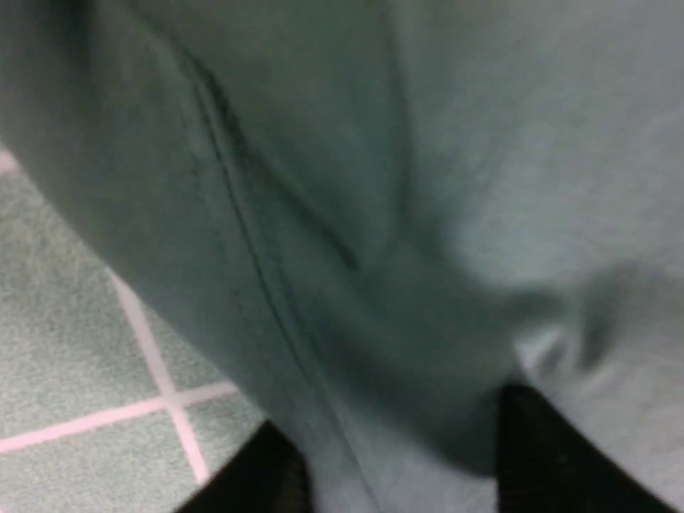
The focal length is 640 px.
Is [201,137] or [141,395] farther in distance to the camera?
[141,395]

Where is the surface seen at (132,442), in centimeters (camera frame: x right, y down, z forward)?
(-3.9, 3.4, 12.3)

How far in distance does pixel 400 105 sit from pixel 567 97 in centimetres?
2.6

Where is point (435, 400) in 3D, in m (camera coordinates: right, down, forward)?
(0.016, 0.025, 0.111)

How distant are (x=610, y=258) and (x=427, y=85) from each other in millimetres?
43

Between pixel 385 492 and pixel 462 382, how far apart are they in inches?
1.06

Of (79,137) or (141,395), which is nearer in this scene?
(79,137)

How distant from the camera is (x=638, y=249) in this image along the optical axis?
0.108 m

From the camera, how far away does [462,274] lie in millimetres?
106

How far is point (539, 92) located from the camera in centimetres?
9.7

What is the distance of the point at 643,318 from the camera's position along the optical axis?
112 mm

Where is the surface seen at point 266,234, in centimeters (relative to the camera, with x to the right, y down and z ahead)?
(-1.1, -0.3, 9.9)

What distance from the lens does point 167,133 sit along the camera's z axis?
95mm

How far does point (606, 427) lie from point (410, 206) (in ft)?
0.195

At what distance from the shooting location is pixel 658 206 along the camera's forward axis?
0.347 feet

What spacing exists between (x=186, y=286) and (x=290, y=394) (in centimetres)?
2.4

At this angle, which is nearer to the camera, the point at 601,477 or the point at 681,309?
the point at 601,477

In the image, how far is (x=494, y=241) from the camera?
0.341 feet

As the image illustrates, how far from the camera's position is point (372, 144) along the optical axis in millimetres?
97

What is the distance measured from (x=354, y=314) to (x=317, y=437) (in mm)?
22

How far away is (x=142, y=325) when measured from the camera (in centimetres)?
11.3
